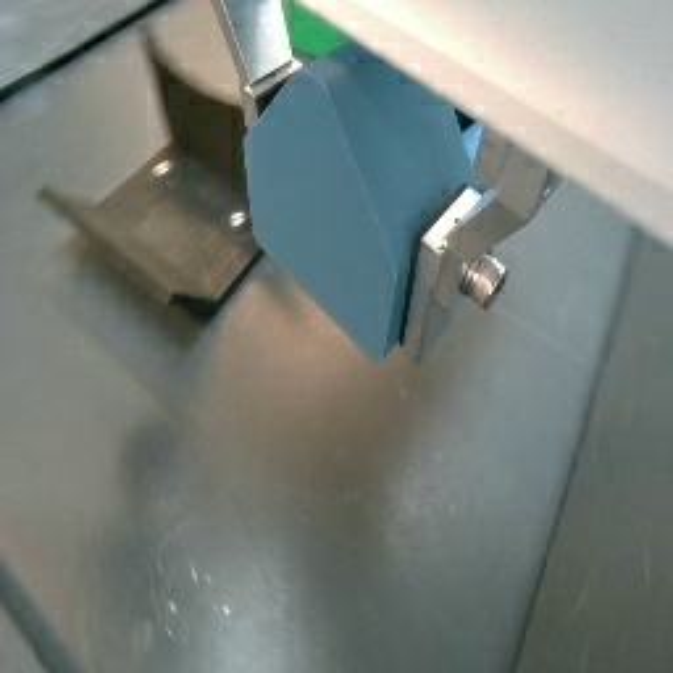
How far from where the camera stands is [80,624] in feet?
0.59

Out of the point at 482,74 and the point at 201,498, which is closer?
the point at 482,74

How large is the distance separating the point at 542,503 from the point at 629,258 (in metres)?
0.16

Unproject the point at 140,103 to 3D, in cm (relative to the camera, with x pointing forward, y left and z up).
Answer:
(36.7, 17.0, 15.8)

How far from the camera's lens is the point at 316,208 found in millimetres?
129

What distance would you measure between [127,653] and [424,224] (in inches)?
7.09

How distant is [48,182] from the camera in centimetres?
31.8

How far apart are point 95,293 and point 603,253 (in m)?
0.34

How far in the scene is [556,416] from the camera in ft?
0.74

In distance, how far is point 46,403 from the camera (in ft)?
0.76

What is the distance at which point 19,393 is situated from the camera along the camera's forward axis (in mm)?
234

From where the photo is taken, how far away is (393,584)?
187 mm

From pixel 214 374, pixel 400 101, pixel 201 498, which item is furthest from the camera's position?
pixel 214 374

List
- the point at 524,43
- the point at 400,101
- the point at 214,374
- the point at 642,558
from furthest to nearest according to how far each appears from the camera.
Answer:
the point at 214,374 > the point at 642,558 > the point at 400,101 > the point at 524,43

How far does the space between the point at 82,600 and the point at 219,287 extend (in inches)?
5.60

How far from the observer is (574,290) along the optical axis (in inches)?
10.51

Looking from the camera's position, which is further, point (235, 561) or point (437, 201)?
point (235, 561)

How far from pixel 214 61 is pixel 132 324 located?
9.68 inches

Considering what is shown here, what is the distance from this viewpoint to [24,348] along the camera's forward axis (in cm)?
24.7

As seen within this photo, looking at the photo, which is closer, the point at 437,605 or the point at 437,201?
the point at 437,201

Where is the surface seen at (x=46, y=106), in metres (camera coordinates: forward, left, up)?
(0.366, 0.255, 0.156)

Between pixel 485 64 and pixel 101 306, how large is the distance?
26.1 cm

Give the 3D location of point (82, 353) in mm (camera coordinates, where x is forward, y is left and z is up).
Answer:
(246, 148, -8)
